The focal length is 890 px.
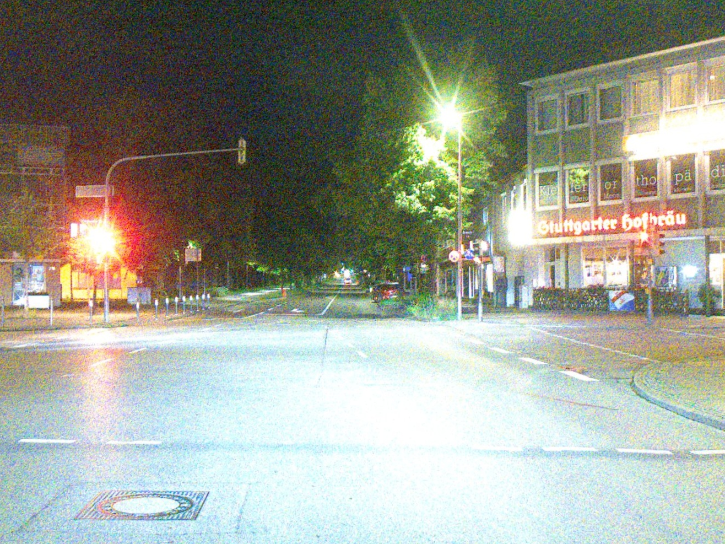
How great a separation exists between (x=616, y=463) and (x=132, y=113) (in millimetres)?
55802

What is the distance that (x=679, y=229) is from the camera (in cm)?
3573

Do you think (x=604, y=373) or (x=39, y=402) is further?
(x=604, y=373)

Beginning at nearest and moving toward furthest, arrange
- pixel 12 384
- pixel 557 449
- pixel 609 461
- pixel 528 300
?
pixel 609 461 → pixel 557 449 → pixel 12 384 → pixel 528 300

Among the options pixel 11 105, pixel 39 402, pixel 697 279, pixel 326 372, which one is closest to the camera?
pixel 39 402

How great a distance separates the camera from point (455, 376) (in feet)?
48.3

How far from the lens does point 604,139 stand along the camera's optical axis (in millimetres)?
38500

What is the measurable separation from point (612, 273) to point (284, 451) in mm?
39443

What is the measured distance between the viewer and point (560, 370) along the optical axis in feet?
52.8

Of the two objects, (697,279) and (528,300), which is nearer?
(697,279)

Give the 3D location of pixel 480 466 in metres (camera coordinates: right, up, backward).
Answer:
(0.98, -1.55, -7.47)

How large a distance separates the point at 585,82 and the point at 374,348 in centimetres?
2223

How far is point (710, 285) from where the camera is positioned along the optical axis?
37.1 m

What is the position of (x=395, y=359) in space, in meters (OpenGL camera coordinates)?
(0.68, -1.69, -18.16)

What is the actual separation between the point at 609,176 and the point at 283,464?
3918 cm

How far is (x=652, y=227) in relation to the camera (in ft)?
102

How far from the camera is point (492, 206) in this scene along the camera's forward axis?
52346mm

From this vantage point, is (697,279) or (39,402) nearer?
(39,402)

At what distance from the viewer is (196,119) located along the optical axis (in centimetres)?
6812

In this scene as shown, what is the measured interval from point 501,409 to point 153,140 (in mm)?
50203

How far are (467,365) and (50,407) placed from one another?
8.53 meters

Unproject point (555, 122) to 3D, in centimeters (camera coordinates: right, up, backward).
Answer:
(877, 648, -4093)

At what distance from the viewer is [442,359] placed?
1810 cm
